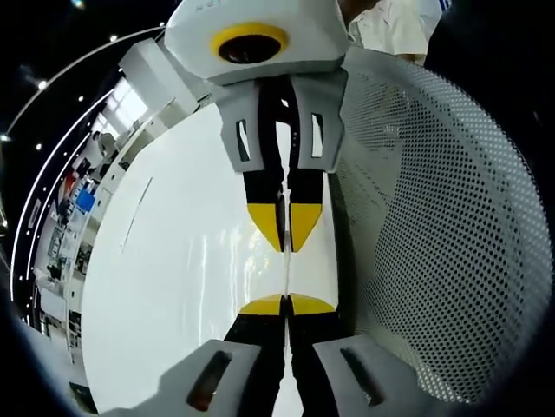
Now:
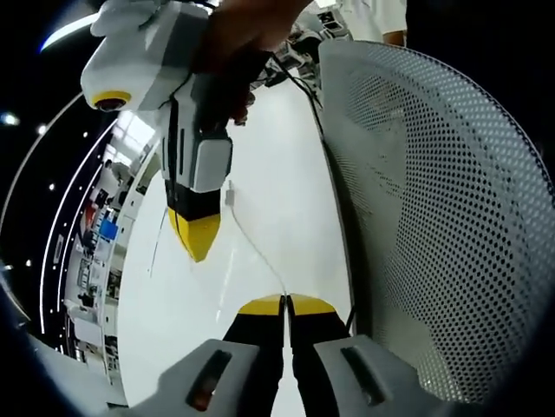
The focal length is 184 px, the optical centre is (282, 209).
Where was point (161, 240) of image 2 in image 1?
[138, 217]
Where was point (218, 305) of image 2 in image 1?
[191, 293]
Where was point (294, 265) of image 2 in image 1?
[279, 260]
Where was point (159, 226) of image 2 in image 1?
[137, 203]
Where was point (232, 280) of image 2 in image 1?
[210, 268]
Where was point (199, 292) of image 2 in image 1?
[172, 277]
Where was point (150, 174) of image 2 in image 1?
[135, 150]
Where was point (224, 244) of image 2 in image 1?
[205, 230]
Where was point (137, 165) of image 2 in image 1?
[124, 139]
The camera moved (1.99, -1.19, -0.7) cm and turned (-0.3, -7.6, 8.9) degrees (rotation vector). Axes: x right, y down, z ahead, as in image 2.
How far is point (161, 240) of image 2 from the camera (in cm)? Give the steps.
In image 1: (138, 217)
Lens distortion: too large to triangulate
Estimated depth ≈ 49.7 cm
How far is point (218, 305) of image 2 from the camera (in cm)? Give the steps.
In image 1: (191, 293)
Lens distortion: too large to triangulate
Estimated depth ≈ 26.0 cm
